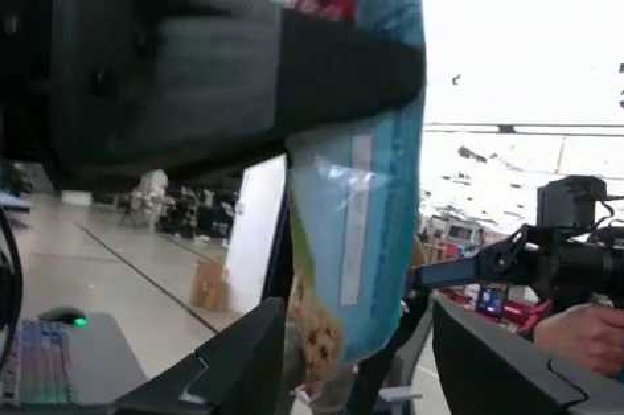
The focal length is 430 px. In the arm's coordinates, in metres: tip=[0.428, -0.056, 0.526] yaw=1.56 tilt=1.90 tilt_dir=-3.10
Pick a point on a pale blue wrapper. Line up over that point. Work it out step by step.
Pale blue wrapper: at (354, 198)
Going straight down, the gripper lands at: (359, 316)
Offset right in the picture ≈ -0.006 m
Offset up in the picture ≈ -0.002 m
Picture right, in the arm's axes = (cos(yaw), sin(yaw)) = (cos(1.56), sin(1.56)) = (0.011, 1.000)
Picture up, in the arm's axes = (-sin(yaw), cos(yaw)) = (-1.000, 0.011)
Move = offset right × picture right + offset up × picture up = -0.006 × (0.011, 1.000) + (-0.002) × (-1.000, 0.011) = (0.002, -0.006) m
Goal = tip + move = (0.428, -0.056) + (0.002, -0.006) = (0.430, -0.062) m
Distance to move = √(0.002² + (-0.006)²) = 0.006 m
Already lined up (within 0.02 m)? 0.006 < 0.02, so yes
